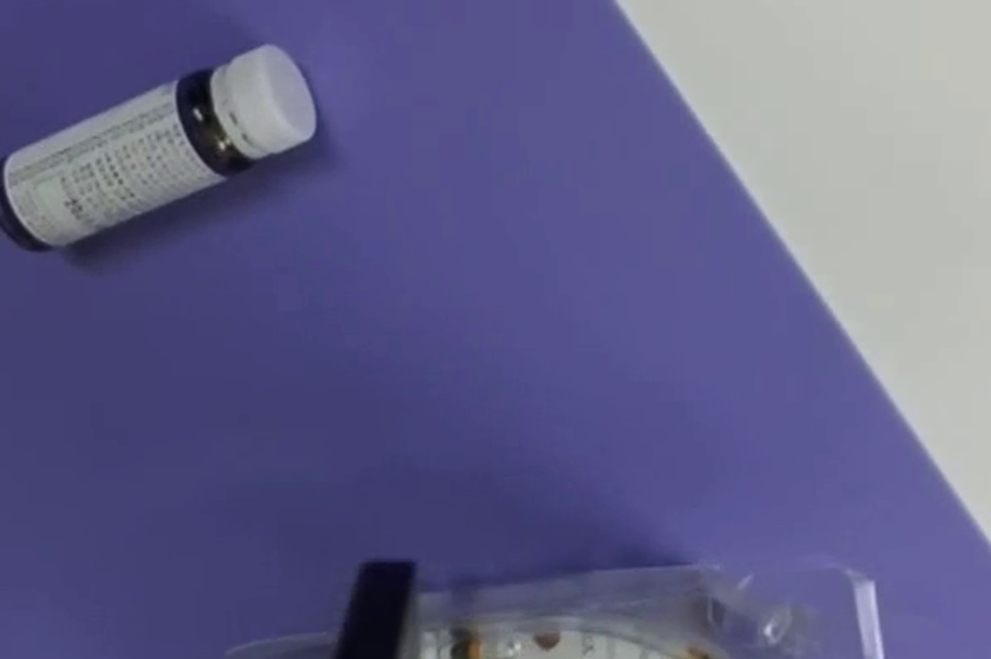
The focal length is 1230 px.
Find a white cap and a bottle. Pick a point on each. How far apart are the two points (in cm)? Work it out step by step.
White cap: at (261, 94), depth ~ 26.6 cm
Bottle: at (158, 148), depth ~ 27.4 cm
Gap in the image plane ~ 2.7 cm
Depth gap = 27.4 - 26.6 = 0.8 cm
Total distance = sqrt(gap in the image plane**2 + depth gap**2) = sqrt(2.7**2 + 0.8**2) = 2.8 cm
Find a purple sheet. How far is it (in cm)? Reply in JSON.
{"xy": [462, 348], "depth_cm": 29.7}
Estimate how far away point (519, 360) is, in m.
0.29
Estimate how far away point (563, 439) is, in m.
0.30
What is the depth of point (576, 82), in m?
0.27
